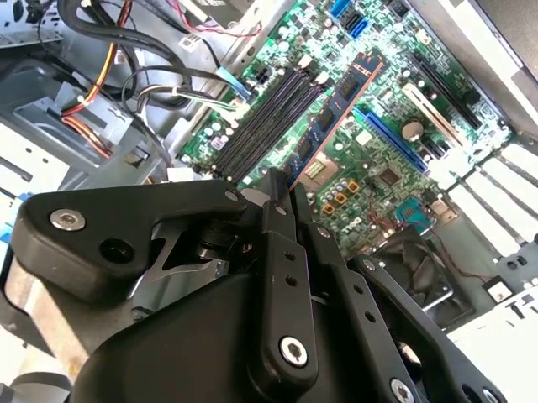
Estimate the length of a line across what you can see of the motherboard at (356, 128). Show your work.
True size: about 24.4 cm
Edges: (257, 54), (445, 196)
Size in the image = sqrt((445 - 257)^2 + (196 - 54)^2) = 236 px
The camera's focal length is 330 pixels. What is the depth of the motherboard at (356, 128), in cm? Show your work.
Distance from the camera = focal length * true size / size in the image = 330 * 24.4 / 236 = 34.1 cm
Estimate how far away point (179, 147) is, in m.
0.355
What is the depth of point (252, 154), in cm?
34.2
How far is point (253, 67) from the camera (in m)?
0.303
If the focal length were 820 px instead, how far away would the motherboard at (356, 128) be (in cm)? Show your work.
Distance from the camera = focal length * true size / size in the image = 820 * 24.4 / 236 = 84.8 cm
